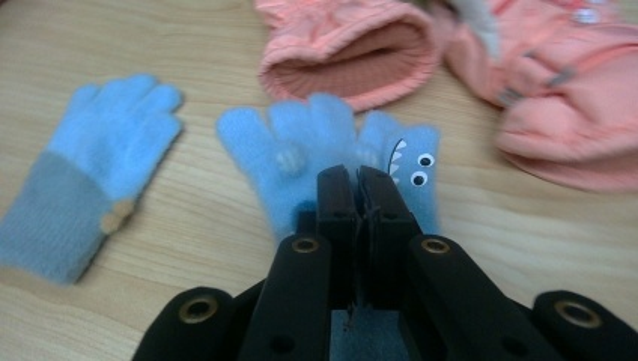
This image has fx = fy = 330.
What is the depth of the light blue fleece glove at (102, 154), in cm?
19.6
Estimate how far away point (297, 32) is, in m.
0.168
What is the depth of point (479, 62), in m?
0.177
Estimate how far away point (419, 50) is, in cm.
17.9
